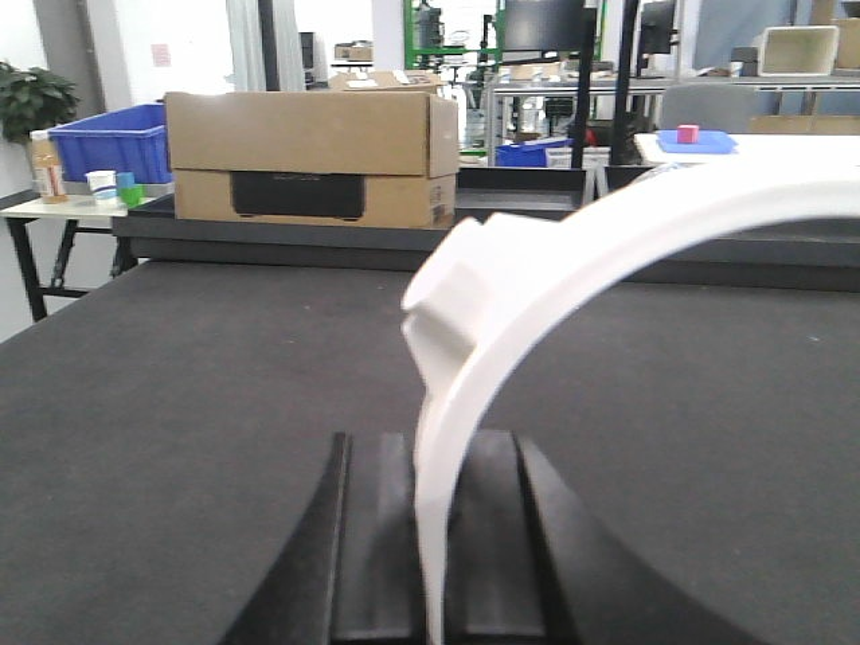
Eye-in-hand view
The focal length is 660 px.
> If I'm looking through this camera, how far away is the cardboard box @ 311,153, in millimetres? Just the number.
1082
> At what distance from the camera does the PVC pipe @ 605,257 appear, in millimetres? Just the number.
84
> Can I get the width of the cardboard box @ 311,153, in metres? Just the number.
0.214
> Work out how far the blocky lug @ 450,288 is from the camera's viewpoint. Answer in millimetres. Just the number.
93
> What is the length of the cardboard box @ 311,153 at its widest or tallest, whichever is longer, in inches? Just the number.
19.4
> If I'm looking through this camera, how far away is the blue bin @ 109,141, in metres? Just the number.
1.723
